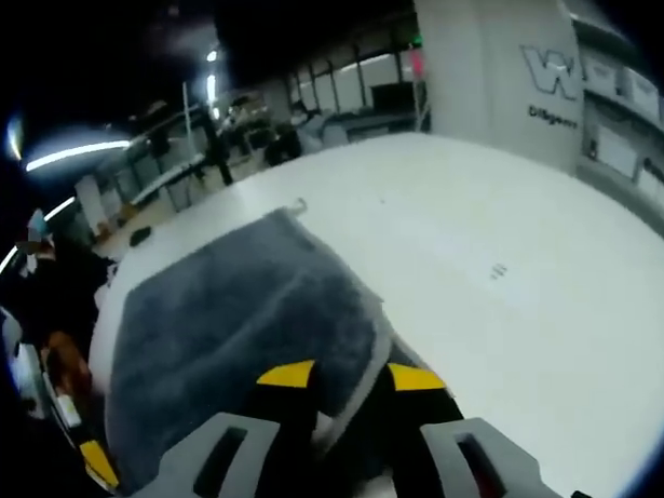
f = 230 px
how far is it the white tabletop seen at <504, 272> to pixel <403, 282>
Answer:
Approximately 11.0 centimeters
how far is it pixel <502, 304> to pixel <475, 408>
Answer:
Approximately 9.9 centimeters
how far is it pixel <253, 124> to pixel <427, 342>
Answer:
Approximately 525.3 centimeters
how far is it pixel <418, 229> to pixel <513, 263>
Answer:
Approximately 12.5 centimeters
